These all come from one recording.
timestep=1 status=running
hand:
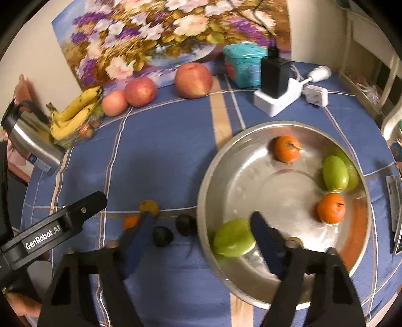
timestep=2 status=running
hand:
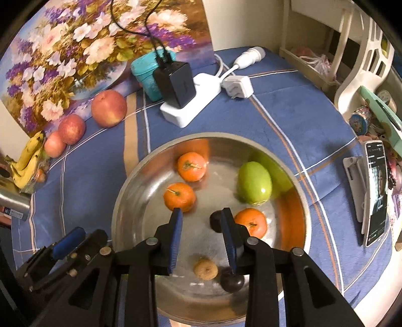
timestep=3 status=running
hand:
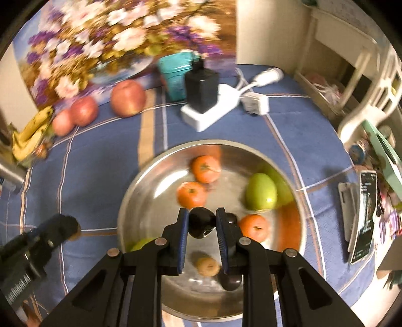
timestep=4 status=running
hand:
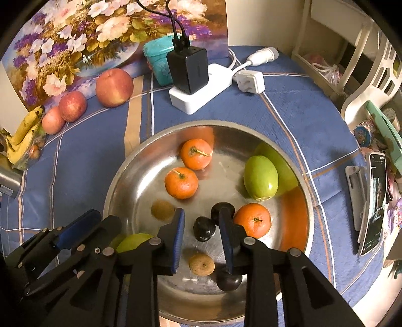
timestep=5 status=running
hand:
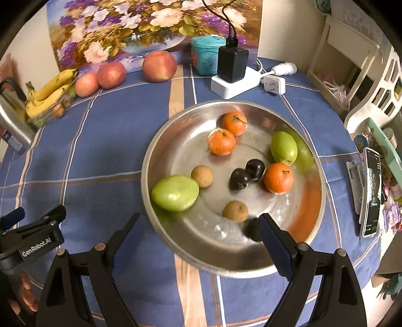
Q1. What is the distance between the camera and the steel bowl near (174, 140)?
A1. 20.4 cm

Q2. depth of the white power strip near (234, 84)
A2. 24.9 cm

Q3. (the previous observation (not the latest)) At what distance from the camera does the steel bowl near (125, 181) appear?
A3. 17.0 cm

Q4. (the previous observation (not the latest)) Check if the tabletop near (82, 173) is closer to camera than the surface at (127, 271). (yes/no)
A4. No

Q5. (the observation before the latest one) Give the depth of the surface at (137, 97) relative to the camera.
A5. 25.5 cm

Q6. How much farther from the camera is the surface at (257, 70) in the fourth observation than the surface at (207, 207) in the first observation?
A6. 10.9 cm

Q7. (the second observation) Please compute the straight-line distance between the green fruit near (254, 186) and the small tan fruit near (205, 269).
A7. 10.4 cm

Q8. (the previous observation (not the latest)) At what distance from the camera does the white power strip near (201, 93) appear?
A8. 21.2 cm

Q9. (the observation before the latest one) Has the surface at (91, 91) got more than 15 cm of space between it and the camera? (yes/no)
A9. Yes

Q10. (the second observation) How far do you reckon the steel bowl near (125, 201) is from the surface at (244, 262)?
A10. 16.7 cm

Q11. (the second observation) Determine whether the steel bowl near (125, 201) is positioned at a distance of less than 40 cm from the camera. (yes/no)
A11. Yes

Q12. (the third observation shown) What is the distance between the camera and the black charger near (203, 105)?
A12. 22.3 cm

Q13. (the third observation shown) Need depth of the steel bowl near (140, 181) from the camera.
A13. 19.2 cm

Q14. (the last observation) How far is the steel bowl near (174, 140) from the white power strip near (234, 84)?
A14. 16.4 cm

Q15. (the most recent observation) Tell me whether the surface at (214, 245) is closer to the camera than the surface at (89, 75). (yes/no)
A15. Yes

